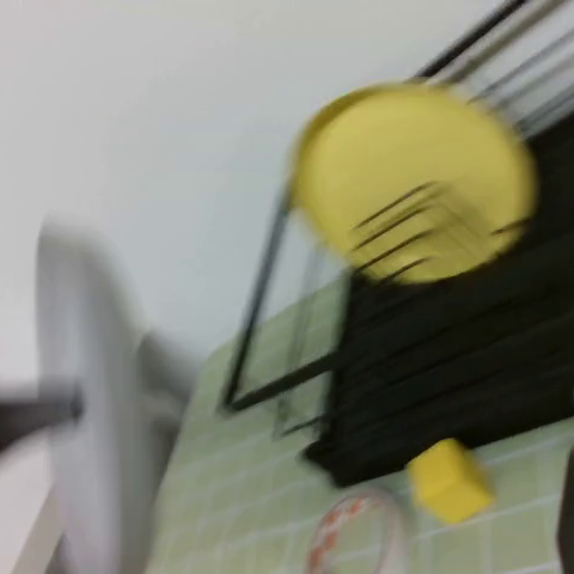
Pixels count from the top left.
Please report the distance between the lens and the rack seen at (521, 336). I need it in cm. 50.4 cm.
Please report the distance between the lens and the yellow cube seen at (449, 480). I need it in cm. 47.6 cm.
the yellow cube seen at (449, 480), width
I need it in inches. 1.9 in.
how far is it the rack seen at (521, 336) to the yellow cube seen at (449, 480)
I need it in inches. 4.4 in.
